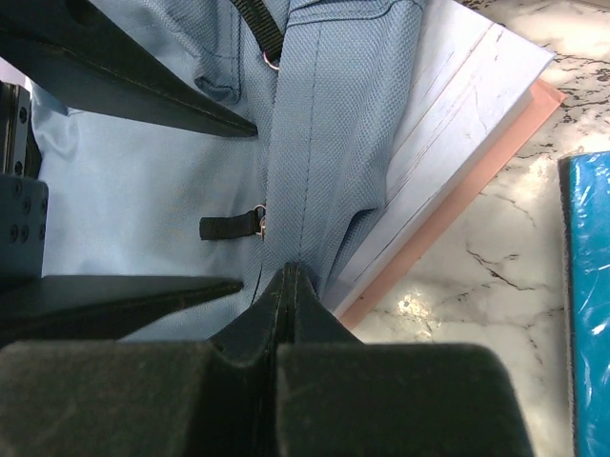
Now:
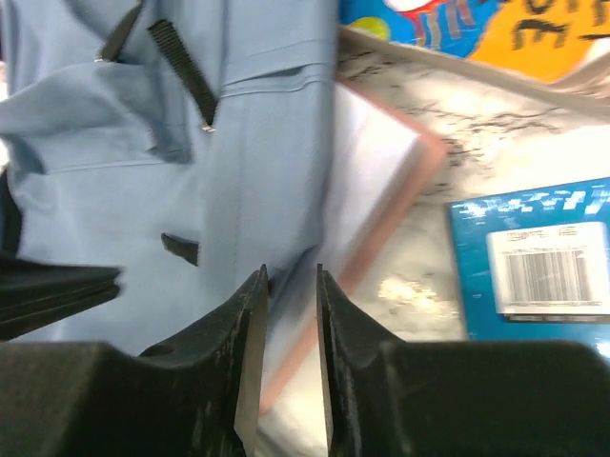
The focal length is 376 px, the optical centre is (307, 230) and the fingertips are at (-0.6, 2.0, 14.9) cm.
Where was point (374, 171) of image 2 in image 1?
[475, 110]
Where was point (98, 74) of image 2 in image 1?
out of view
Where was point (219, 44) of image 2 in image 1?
out of view
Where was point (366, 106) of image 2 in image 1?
[483, 20]
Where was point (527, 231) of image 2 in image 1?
out of view
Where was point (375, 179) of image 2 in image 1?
[475, 120]
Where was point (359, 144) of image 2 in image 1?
[465, 72]
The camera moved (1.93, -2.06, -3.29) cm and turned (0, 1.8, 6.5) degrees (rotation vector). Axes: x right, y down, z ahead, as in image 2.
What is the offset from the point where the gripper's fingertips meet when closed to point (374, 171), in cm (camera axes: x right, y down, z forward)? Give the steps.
Match in image 1: (475, 110)
Lens distortion: small
Corrected for the turn = (475, 110) rotated by (0, -1.8, -6.5) degrees = (447, 94)
Parallax in y = 94 − 171 = -77 px
Pixels from centre = 94 − 230 = -136 px
Depth = (focal length × move down − pixels from centre × move ahead) / parallax = (376 × (-2.06) − (-136) × (-3.29)) / (-77) = (-774.56 − 447.44) / (-77) = -1222 / (-77) = 15.9 cm
Right of the camera = (x − centre x) × depth / focal length = (374 − 307) × 15.9 / 376 = 2.8 cm
Down from the camera = (y − centre y) × depth / focal length = (171 − 230) × 15.9 / 376 = -2.5 cm
Offset = (right, down, depth) − fingertips = (2.8, -2.5, 15.9) − (-0.6, 2.0, 14.9) = (3.4, -4.5, 1.0) cm
Would the fingertips close on that exact spot? no
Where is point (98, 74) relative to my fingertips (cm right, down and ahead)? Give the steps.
Match in image 1: out of view, so can't triangulate
Estimated depth ≈ 16.8 cm
Right of the camera ≈ -9.5 cm
Down from the camera ≈ -7.1 cm
Offset = (right, down, depth) − fingertips = (-9.5, -7.1, 16.8) − (-0.6, 2.0, 14.9) = (-8.9, -9.1, 1.9) cm
Would the fingertips close on that exact spot? no
